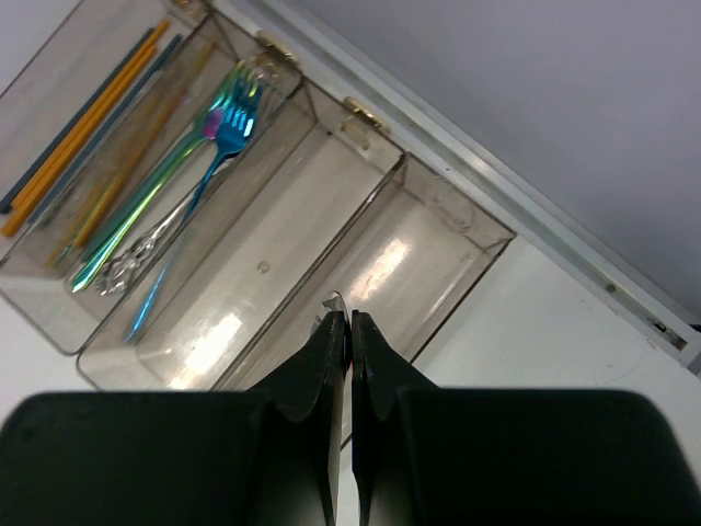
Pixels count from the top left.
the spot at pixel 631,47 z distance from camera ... 8 inches
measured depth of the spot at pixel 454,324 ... 12 inches
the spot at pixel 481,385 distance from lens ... 12 inches
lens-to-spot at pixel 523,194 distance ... 13 inches
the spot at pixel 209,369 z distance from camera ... 12 inches
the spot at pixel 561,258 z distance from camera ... 12 inches
